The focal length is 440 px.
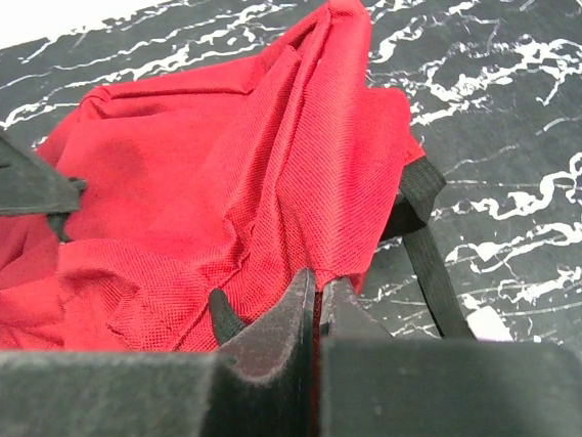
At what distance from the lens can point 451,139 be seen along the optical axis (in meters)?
0.41

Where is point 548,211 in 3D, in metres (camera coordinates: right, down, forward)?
(0.225, -0.006, 0.362)

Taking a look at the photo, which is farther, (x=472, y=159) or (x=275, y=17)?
(x=275, y=17)

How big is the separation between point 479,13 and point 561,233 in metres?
0.28

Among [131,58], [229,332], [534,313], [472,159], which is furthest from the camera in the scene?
[131,58]

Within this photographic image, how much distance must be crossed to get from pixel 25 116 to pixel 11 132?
0.02 meters

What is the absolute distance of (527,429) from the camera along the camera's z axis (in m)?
0.03

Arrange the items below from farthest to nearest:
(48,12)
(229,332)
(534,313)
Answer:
(48,12), (534,313), (229,332)

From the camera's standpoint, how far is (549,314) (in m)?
0.32

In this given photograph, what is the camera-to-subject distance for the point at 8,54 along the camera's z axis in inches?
20.88

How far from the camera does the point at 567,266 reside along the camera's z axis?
1.110ft

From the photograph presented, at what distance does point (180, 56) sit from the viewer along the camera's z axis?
498 mm

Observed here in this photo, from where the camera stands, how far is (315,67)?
0.658ft

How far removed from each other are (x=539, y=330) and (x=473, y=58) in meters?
0.29

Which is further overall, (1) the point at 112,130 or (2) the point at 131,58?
(2) the point at 131,58

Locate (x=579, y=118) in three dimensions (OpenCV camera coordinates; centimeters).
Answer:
(28.1, -9.8, 40.1)

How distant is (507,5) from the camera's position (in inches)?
18.83

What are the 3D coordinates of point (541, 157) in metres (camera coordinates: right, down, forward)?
(0.233, -0.057, 0.386)

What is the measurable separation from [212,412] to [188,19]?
0.55 meters

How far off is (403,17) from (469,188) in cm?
22.7

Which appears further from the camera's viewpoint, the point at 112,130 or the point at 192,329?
the point at 112,130

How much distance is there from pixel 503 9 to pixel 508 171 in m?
0.22

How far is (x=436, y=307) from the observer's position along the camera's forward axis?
0.34m
